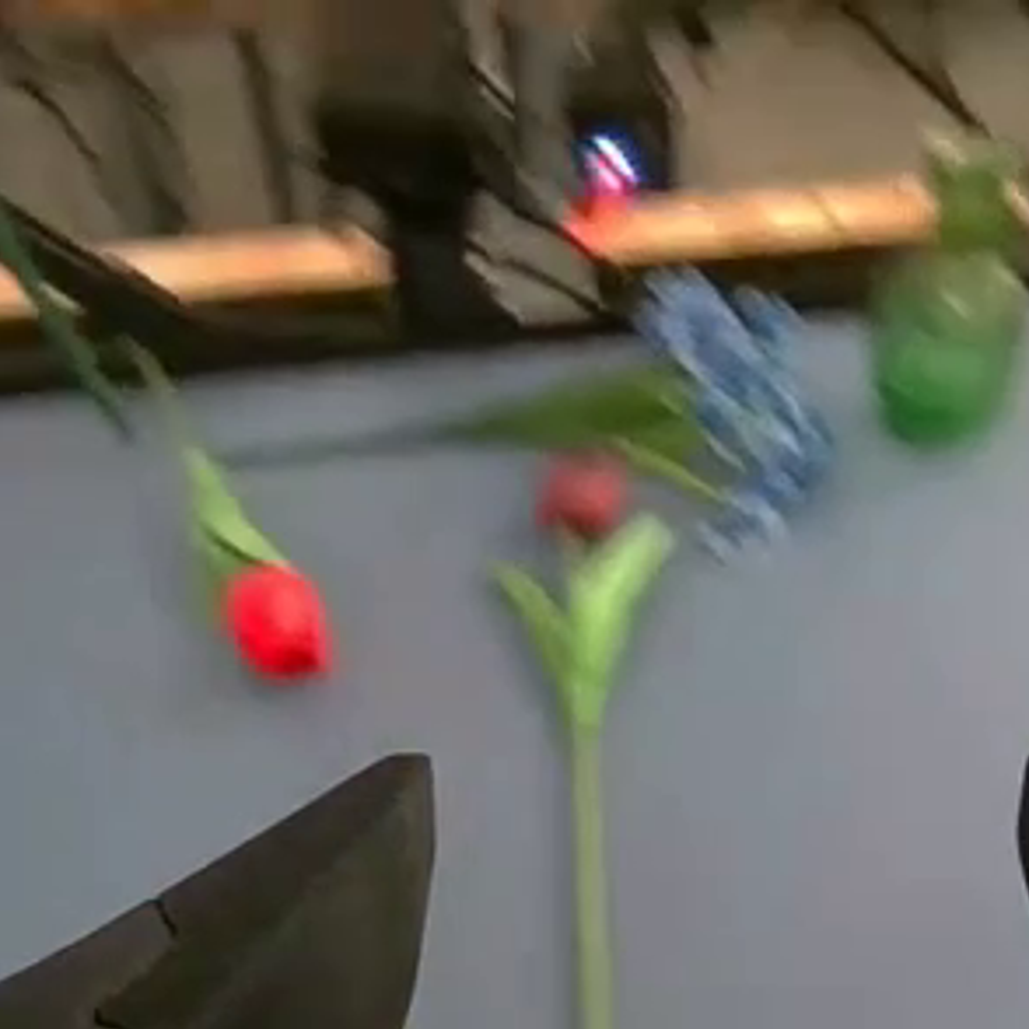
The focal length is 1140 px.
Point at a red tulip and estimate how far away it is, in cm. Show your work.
Location: (278, 617)
Opposite edges: (232, 631), (324, 613)
Size in the image = sqrt((324 - 232)^2 + (631 - 613)^2) = 94 px
Actual size: about 3.4 cm
Depth = focal length * actual size / size in the image = 1140 * 3.4 / 94 = 41.2 cm
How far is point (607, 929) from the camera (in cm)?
35.2
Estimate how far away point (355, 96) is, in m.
0.54
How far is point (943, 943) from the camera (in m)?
0.35
